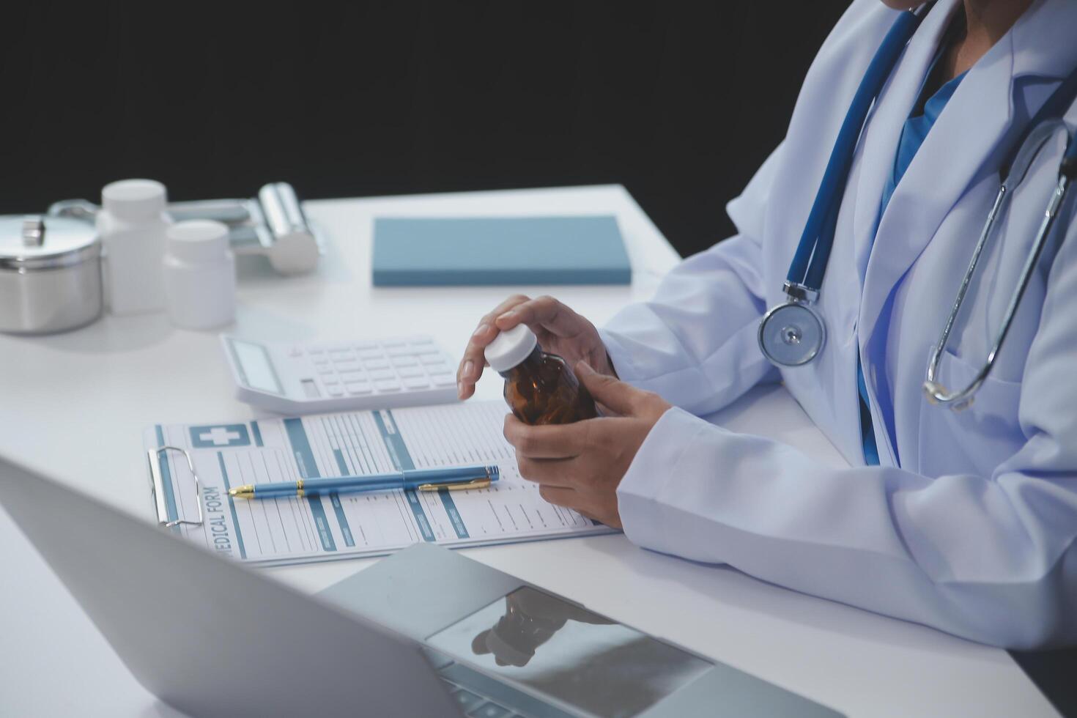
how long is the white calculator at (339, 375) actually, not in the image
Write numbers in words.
Six inches.

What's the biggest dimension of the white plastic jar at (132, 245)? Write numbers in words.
Four inches.

